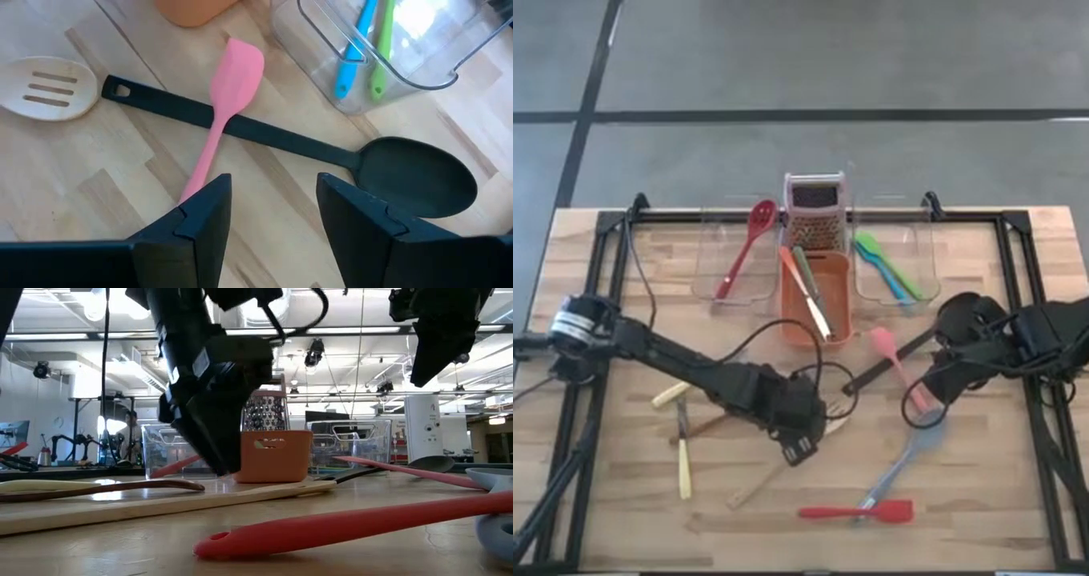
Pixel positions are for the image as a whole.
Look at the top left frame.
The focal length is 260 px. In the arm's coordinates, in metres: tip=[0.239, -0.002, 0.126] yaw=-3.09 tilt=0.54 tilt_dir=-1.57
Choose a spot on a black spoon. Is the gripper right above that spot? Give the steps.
Black spoon: at (320, 152)
Going straight down, the gripper lands at: (262, 189)
Error right in the picture ≈ 0.054 m
Error up in the picture ≈ 0.033 m
Picture right, in the arm's axes = (cos(yaw), sin(yaw)) = (cos(-3.09), sin(-3.09)) = (-0.999, -0.052)
Picture up, in the arm's axes = (-sin(yaw), cos(yaw)) = (0.052, -0.999)
Move = error right · picture right + error up · picture up = 0.054 · (-0.999, -0.052) + 0.033 · (0.052, -0.999) = (-0.052, -0.036) m
Goal = tip + move = (0.239, -0.002) + (-0.052, -0.036) = (0.187, -0.038) m
Distance to move = √((-0.052)² + (-0.036)²) = 0.063 m
Lined up (within 0.02 m)? 0.063 ≥ 0.02, so no
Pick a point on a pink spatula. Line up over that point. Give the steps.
Pink spatula: at (228, 96)
Going straight down, the gripper lands at: (262, 189)
Error right in the picture ≈ -0.031 m
Error up in the picture ≈ 0.079 m
Picture right, in the arm's axes = (cos(yaw), sin(yaw)) = (cos(-3.09), sin(-3.09)) = (-0.999, -0.052)
Picture up, in the arm's axes = (-sin(yaw), cos(yaw)) = (0.052, -0.999)
Move = error right · picture right + error up · picture up = -0.031 · (-0.999, -0.052) + 0.079 · (0.052, -0.999) = (0.035, -0.077) m
Goal = tip + move = (0.239, -0.002) + (0.035, -0.077) = (0.274, -0.079) m
Distance to move = √(0.035² + (-0.077)²) = 0.085 m
Lined up before moving (within 0.02 m)? 0.085 ≥ 0.02, so no
